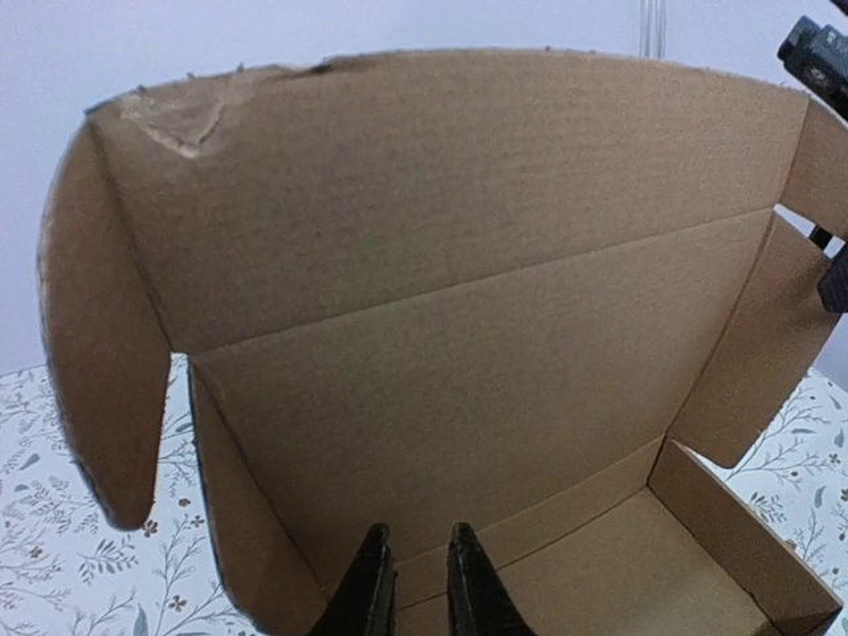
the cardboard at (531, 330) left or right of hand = Right.
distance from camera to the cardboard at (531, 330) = 5.2 in.
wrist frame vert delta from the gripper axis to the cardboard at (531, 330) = Up: 1.0 in.
